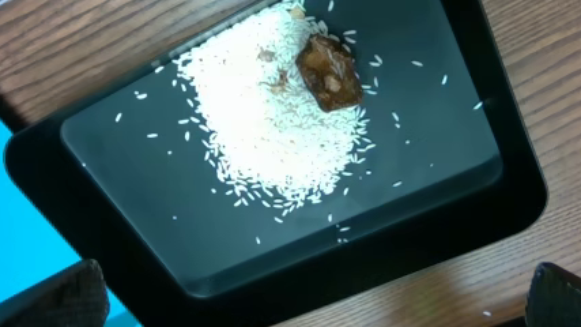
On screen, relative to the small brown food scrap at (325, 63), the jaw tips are lower.
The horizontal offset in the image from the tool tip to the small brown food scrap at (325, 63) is 0.5 cm to the right.
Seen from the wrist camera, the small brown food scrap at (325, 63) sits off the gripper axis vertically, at 0.1 cm up.
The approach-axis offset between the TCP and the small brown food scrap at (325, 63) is 16.1 cm.
